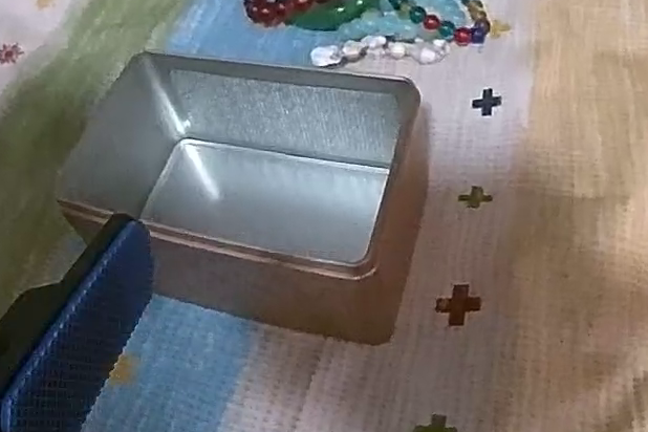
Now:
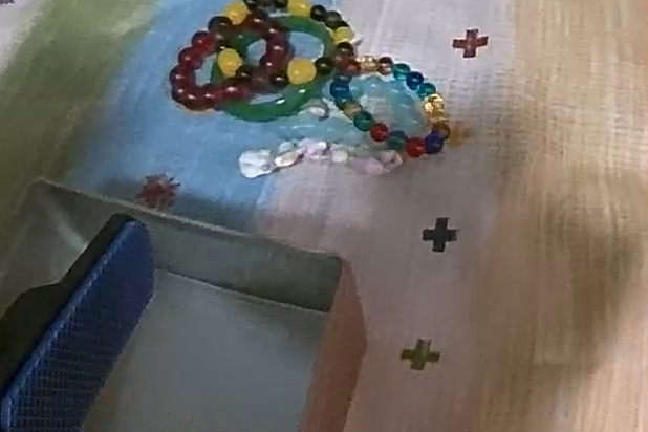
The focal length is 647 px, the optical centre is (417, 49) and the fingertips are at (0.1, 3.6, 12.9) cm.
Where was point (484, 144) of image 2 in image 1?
[519, 34]
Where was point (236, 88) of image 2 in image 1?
out of view
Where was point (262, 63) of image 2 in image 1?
out of view
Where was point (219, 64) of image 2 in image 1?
out of view
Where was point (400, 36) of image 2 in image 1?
out of view
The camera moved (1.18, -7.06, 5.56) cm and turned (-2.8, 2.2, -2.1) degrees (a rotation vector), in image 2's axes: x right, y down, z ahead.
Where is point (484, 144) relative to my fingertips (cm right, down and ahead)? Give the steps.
Match in image 1: (519, 34)
Lens distortion: small
Without the rotation = (519, 34) rotated by (2.8, -2.2, 2.1) degrees = (495, 6)
Disparity in y = 6 - 144 = -138 px
Pixels from centre = 6 - 49 = -43 px
Depth = (focal length × move down - pixels from centre × move ahead) / disparity = (647 × (-7.06) - (-43) × 5.56) / (-138) = (-4567.82 - (-239.08)) / (-138) = -4328.74 / (-138) = 31.4 cm
Right of the camera = (x - centre x) × depth / focal length = (484 - 417) × 31.4 / 647 = 3.3 cm
Down from the camera = (y - centre y) × depth / focal length = (144 - 49) × 31.4 / 647 = 4.6 cm
From the fingertips = (right, down, depth) - fingertips = (3.3, 4.6, 31.4) - (0.1, 3.6, 12.9) = (3.2, 1.0, 18.5) cm
Between the fingers? no
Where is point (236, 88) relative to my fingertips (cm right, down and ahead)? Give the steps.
Match in image 1: out of view, so can't triangulate
Depth ≈ 32.5 cm
Right of the camera ≈ -9.4 cm
Down from the camera ≈ 2.0 cm
From the fingertips = (right, down, depth) - fingertips = (-9.4, 2.0, 32.5) - (0.1, 3.6, 12.9) = (-9.5, -1.6, 19.6) cm
Between the fingers? no
